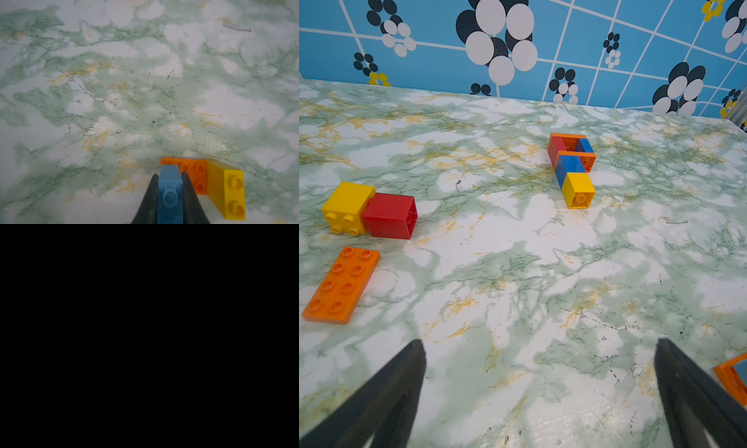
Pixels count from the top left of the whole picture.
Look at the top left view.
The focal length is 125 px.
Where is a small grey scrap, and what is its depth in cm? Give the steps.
Position in the image: (237, 29)
Edge pixels: (222, 25), (251, 31)
Span in the image = sqrt((251 - 222)**2 + (31 - 25)**2) = 30 px
Real span ~ 4.3 cm
Distance = focal length * real span / span in the image = 125 * 4.3 / 30 = 17.9 cm
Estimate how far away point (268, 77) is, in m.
0.168
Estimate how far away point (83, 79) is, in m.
0.153
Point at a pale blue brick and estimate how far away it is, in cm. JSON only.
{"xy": [170, 185], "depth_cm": 7.7}
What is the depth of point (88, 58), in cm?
15.8
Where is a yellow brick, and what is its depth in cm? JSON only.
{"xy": [229, 185], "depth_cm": 9.5}
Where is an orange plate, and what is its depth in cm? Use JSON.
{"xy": [194, 174], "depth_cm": 12.9}
